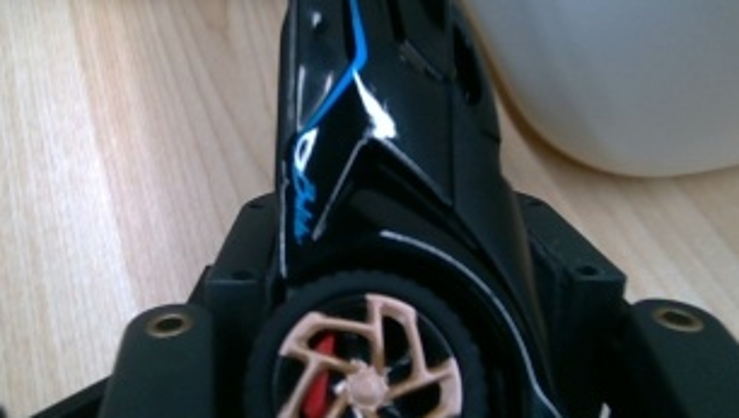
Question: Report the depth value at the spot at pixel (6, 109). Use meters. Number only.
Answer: 0.130

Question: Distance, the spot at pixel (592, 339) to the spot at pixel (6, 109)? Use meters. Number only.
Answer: 0.144

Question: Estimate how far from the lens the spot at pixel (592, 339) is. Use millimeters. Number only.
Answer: 74

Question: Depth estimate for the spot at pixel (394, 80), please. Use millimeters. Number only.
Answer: 73

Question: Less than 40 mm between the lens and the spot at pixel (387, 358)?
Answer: Nope

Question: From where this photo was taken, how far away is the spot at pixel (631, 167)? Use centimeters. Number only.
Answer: 12.9

